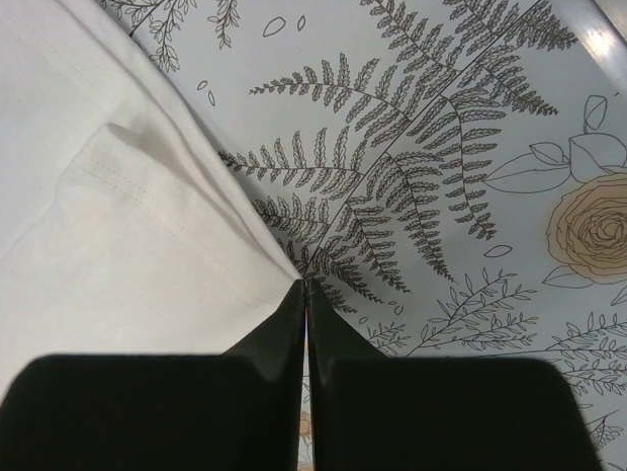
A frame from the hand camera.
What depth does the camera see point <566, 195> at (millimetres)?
Around 130 millimetres.

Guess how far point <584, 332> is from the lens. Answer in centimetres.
15.1 centimetres.

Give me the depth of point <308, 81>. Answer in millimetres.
It's about 133 millimetres away.

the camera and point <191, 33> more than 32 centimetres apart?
no

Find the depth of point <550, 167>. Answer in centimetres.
Point <550, 167> sits about 12.7 centimetres away.

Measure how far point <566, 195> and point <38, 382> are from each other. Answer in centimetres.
I'd say 14.6 centimetres.

